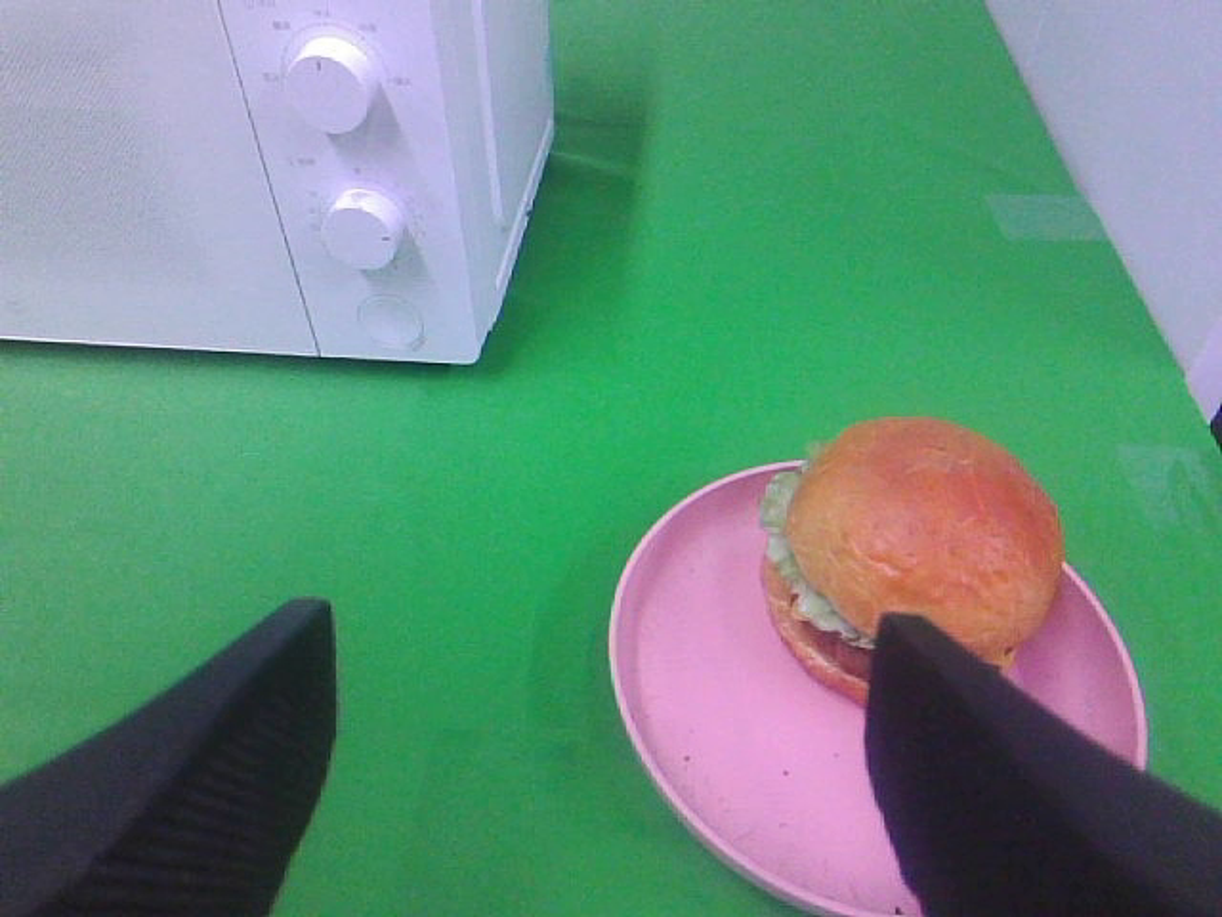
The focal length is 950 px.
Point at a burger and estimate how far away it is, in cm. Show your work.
Location: (917, 545)
Edges: (766, 588), (1059, 514)
Apparent size = sqrt((1059 - 766)^2 + (588 - 514)^2) = 302 px
Physical size: about 11.1 cm
Depth = focal length * physical size / apparent size = 950 * 11.1 / 302 = 34.9 cm
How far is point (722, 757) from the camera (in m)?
0.38
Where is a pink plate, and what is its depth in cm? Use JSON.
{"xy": [716, 717], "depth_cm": 38.7}
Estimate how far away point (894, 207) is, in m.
0.68
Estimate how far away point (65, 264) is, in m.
0.51
